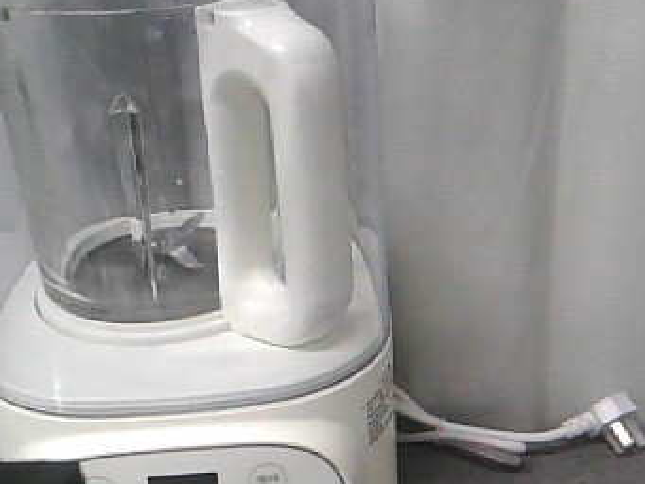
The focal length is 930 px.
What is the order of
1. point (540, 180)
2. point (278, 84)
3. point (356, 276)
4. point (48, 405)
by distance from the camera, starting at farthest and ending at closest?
point (540, 180), point (356, 276), point (48, 405), point (278, 84)

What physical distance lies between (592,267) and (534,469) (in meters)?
0.14

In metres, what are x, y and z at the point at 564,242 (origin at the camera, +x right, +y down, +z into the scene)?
(0.157, 0.001, 0.599)

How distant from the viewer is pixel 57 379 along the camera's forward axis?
1.363 ft

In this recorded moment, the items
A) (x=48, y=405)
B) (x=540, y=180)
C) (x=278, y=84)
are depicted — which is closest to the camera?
(x=278, y=84)

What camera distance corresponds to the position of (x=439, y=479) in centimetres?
60.1

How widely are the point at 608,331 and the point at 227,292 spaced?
296 mm

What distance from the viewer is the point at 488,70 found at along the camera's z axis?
54.5 cm

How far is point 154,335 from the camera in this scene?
435 millimetres

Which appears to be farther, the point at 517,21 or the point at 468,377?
the point at 468,377

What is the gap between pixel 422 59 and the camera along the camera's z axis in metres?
0.53

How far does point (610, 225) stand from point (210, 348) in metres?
0.29

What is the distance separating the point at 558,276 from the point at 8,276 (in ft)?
1.11

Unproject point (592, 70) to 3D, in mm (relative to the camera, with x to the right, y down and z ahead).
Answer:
(162, -103, 557)

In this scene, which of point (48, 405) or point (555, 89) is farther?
point (555, 89)

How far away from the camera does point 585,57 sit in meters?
0.56

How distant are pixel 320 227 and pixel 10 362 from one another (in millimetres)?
155

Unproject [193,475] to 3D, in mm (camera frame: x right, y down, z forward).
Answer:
(-56, 101, 406)

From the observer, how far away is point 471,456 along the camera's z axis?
2.025 feet

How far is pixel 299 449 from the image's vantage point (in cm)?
40.7

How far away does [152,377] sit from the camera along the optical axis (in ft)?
1.36

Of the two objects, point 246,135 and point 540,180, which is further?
point 540,180
